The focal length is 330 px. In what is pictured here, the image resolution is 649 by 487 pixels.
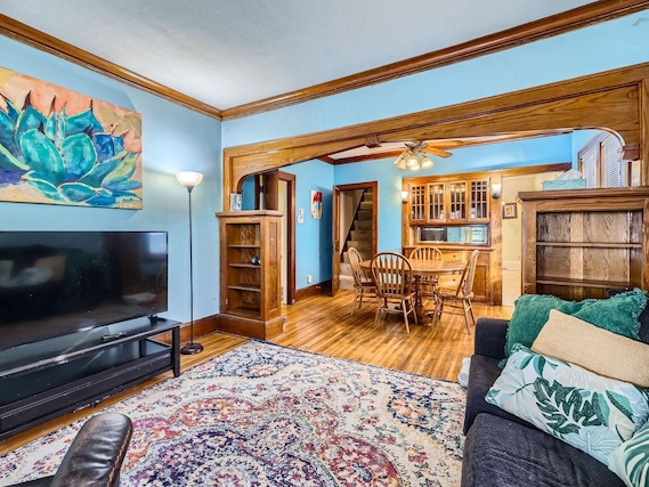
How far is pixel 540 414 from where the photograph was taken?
131 cm

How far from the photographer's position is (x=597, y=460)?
1143mm

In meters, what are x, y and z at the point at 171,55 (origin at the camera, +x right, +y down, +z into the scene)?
(-1.27, -1.56, 2.69)

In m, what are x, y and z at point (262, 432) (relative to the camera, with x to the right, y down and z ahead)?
(-0.37, 1.12, 1.93)

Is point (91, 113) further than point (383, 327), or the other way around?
point (383, 327)

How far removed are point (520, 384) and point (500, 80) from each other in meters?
2.23

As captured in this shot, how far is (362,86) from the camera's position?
123 inches

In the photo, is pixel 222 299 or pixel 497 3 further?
pixel 222 299

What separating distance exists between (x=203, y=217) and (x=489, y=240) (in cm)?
434

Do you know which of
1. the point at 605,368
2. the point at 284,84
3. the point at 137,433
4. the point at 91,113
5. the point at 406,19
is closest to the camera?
the point at 605,368

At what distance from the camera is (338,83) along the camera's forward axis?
10.4 ft

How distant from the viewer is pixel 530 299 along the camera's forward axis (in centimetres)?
193

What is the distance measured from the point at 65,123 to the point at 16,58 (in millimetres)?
481

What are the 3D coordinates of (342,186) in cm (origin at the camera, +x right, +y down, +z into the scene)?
(36, -114, 658)

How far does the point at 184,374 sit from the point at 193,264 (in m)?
1.31

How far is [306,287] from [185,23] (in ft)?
14.6

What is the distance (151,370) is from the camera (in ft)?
8.20

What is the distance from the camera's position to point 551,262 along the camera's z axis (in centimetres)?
237

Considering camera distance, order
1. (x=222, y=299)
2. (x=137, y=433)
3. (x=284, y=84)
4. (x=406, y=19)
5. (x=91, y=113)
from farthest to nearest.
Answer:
1. (x=222, y=299)
2. (x=284, y=84)
3. (x=91, y=113)
4. (x=406, y=19)
5. (x=137, y=433)

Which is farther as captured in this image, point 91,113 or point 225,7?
point 91,113

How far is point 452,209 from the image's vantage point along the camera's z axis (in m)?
5.64

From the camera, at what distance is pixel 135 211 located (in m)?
3.08

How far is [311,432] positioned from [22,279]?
2.03 meters
